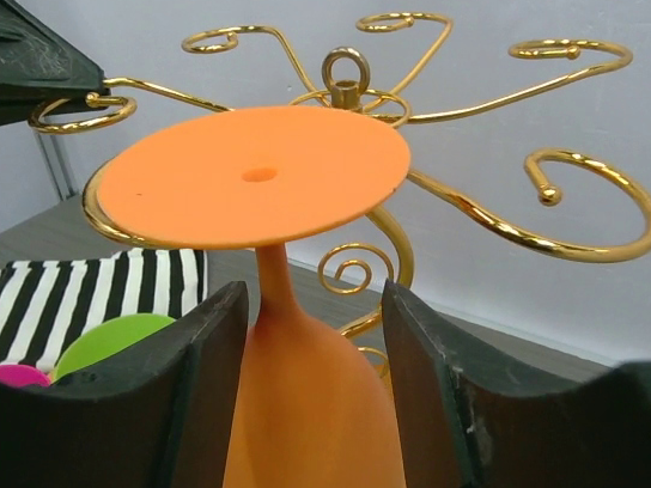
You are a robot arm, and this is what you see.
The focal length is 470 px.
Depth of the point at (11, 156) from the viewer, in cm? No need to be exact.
76 cm
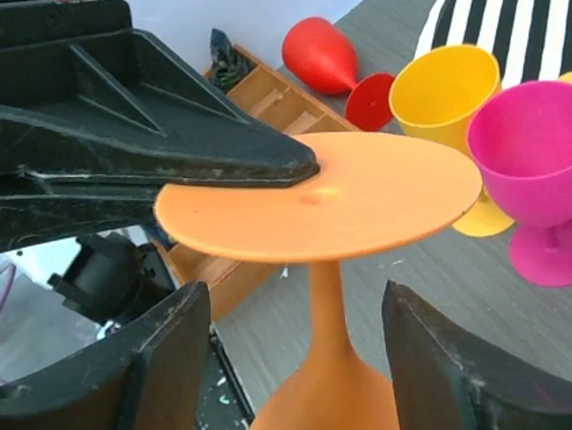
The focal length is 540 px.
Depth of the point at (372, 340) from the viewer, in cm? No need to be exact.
49 cm
